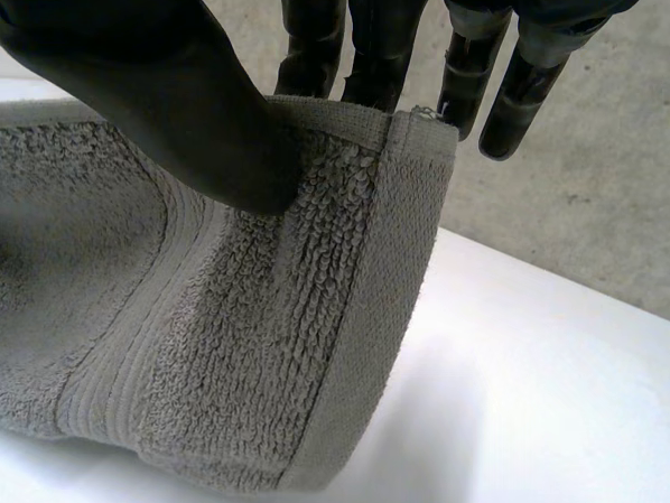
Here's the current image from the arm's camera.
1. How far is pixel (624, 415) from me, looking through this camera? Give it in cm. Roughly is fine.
42 cm from the camera.
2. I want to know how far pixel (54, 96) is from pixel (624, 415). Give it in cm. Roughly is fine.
The distance is about 97 cm.
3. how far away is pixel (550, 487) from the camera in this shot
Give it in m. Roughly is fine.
Roughly 0.33 m.
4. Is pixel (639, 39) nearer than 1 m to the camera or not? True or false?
true
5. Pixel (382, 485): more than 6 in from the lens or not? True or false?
true
